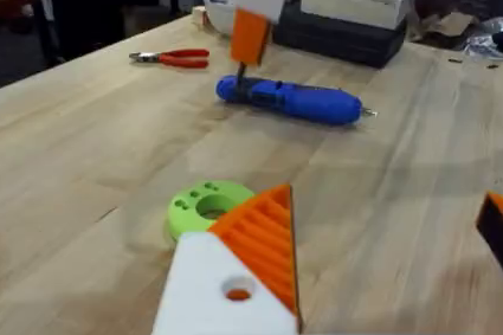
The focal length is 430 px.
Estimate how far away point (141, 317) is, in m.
0.323
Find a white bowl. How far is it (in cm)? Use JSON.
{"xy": [217, 6], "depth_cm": 78.0}
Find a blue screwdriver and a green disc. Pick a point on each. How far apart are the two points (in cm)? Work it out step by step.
Blue screwdriver: pixel (328, 107), depth ≈ 56.5 cm
Green disc: pixel (207, 199), depth ≈ 41.5 cm
Offset across the image ≈ 17.5 cm
Depth offset = 56.5 - 41.5 = 15.0 cm
Total distance = √(offset across the image² + depth offset²) = √(17.5² + 15.0²) = 23.0 cm
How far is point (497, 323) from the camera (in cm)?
34.5
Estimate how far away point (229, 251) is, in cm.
14.6
